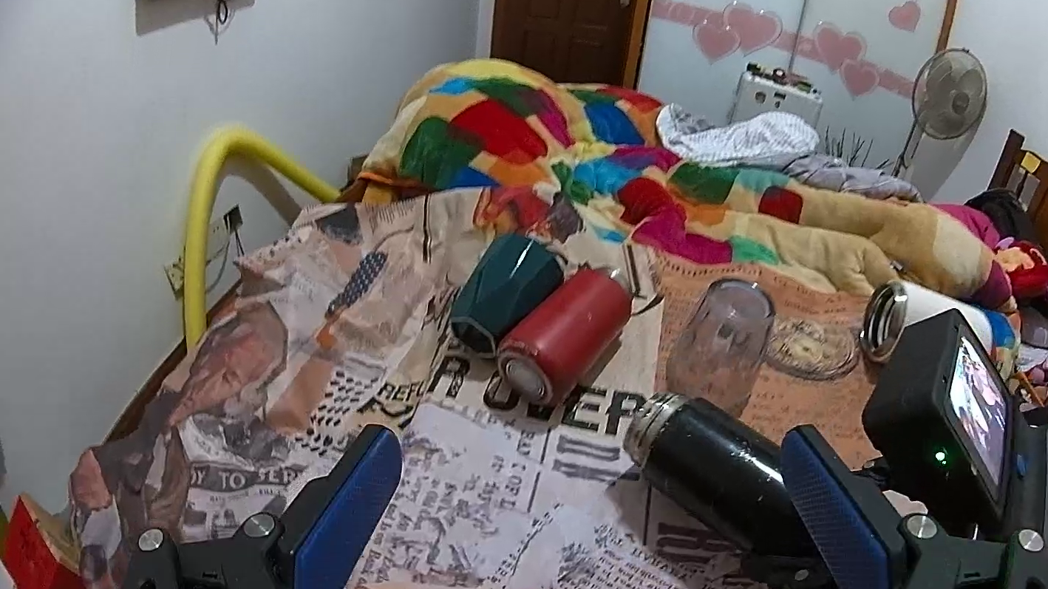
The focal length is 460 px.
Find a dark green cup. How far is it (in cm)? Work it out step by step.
Location: (502, 290)
Edges: (456, 337), (544, 244)
Size in the image = sqrt((544 - 456)^2 + (337 - 244)^2) = 128 px
Physical size ≈ 10.1 cm
Distance from the camera = focal length * physical size / size in the image = 460 * 10.1 / 128 = 36.3 cm
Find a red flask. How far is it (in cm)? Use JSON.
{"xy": [568, 335], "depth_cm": 31.5}
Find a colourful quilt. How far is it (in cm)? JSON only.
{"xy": [590, 150], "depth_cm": 92.0}
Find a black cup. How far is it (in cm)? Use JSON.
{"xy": [709, 475], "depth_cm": 22.0}
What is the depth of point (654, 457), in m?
0.235
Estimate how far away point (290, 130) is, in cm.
116.0
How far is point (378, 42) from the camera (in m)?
1.497
